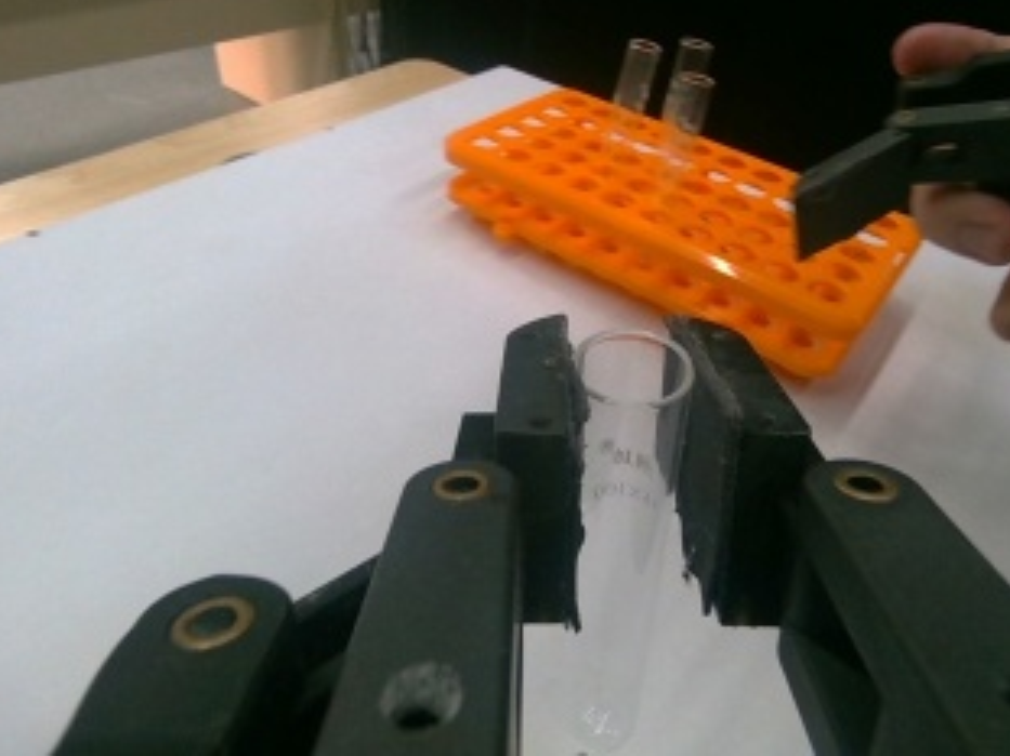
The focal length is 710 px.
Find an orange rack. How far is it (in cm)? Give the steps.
Pixel: (670, 222)
Opposite edges: (452, 137), (878, 307)
Apparent size = √((878 - 452)² + (307 - 137)²) = 459 px
True size ≈ 24.0 cm
Distance = focal length · true size / apparent size = 710 · 24.0 / 459 = 37.1 cm
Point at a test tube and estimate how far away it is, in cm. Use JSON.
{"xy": [621, 566], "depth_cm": 9.9}
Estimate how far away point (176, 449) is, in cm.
27.5
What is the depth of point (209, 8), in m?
1.532
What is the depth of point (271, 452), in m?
0.279
